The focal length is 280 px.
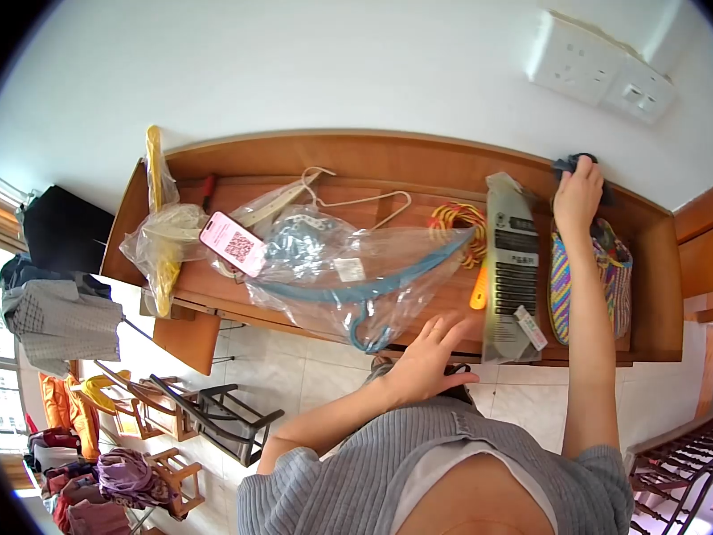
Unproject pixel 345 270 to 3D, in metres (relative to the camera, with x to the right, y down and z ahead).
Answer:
(-0.016, 0.004, 0.416)

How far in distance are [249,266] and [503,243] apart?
0.44m

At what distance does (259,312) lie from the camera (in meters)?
0.47

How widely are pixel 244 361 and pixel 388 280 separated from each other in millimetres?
1405

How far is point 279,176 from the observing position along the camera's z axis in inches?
22.20

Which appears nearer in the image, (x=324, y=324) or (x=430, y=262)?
(x=430, y=262)

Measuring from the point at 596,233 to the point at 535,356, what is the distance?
25.4 cm

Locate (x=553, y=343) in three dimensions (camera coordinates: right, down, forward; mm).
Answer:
(344, 132, 376)

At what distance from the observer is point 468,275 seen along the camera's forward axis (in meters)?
0.43

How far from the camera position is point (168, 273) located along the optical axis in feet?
1.64

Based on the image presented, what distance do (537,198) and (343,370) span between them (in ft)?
4.50

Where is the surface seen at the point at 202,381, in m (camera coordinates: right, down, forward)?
(-1.087, 0.767, 1.560)

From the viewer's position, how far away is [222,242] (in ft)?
1.56

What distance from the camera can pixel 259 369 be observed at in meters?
1.50

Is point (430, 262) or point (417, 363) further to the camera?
point (430, 262)

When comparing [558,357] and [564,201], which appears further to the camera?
[558,357]

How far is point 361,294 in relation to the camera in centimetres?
41.9

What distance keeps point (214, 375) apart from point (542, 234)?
1826mm

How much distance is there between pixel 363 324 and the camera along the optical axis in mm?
434

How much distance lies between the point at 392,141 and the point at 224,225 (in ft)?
1.10

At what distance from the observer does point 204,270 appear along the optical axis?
51.5 centimetres
